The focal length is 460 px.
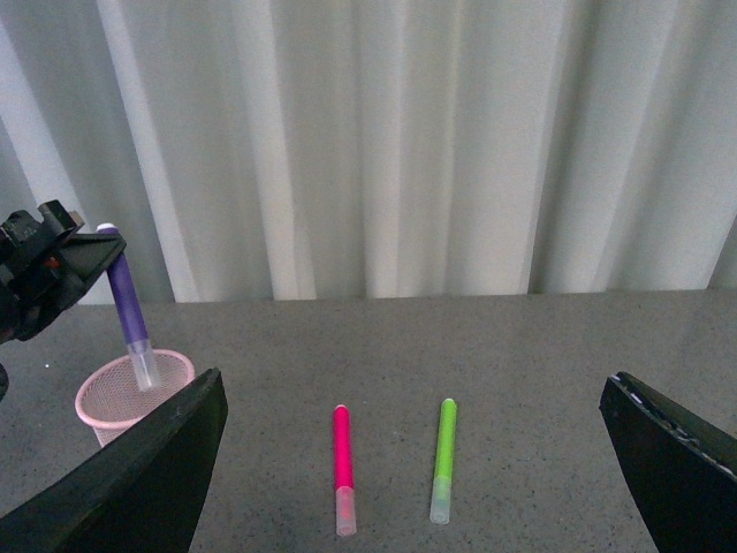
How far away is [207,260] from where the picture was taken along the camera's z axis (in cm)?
65.1

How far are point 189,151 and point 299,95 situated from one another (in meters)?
0.158

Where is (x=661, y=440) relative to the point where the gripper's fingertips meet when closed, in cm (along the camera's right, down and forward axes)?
(4.4, 0.6, -1.9)

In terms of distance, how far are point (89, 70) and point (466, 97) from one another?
1.529 ft

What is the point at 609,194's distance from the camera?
598 mm

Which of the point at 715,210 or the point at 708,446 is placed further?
the point at 715,210

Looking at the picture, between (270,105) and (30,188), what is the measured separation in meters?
0.355

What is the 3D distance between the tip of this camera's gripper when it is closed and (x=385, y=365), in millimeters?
451

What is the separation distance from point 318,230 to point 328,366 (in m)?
0.199

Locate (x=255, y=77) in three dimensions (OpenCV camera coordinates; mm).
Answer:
(-129, -232, 517)

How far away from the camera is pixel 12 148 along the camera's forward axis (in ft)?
1.887

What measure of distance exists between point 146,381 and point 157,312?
281mm

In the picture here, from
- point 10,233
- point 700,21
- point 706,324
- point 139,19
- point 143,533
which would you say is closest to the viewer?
point 143,533

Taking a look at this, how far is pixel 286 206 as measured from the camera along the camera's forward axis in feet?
1.947

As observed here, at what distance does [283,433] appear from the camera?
0.454m

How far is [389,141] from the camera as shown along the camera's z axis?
560 millimetres

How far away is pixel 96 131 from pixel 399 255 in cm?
42.8

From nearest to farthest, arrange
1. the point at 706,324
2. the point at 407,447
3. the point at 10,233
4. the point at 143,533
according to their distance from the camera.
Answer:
the point at 143,533
the point at 10,233
the point at 407,447
the point at 706,324

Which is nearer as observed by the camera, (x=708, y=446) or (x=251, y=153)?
(x=708, y=446)

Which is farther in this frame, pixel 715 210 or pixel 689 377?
pixel 715 210

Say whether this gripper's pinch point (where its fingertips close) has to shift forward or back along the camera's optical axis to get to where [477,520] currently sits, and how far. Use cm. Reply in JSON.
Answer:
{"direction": "forward", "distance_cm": 27.3}

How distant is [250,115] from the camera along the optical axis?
21.59 inches

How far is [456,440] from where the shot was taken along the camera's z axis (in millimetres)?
445

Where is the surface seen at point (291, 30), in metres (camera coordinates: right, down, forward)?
(-0.083, -0.274, 0.496)

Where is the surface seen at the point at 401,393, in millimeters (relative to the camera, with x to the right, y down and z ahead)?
(36, 122, 503)

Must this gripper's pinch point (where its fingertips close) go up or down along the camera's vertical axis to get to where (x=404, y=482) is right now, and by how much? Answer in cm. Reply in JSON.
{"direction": "down", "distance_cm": 15.5}

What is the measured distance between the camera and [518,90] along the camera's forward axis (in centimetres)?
53.7
